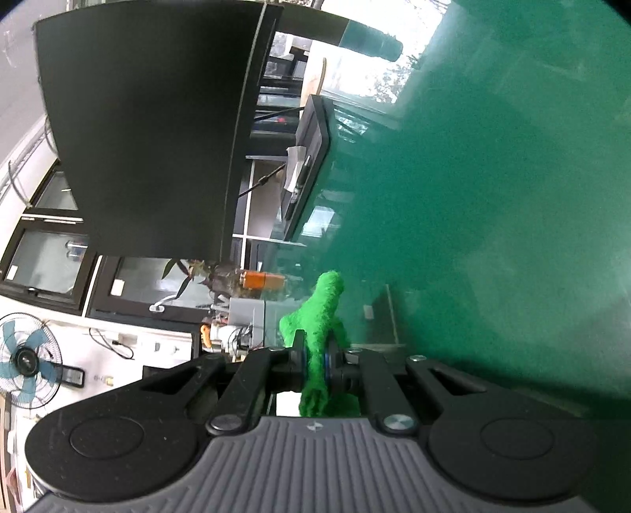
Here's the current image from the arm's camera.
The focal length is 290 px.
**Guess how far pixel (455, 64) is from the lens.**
13.5 cm

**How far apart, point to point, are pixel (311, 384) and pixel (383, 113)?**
22.4 cm

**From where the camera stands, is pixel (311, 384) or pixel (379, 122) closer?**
pixel (311, 384)

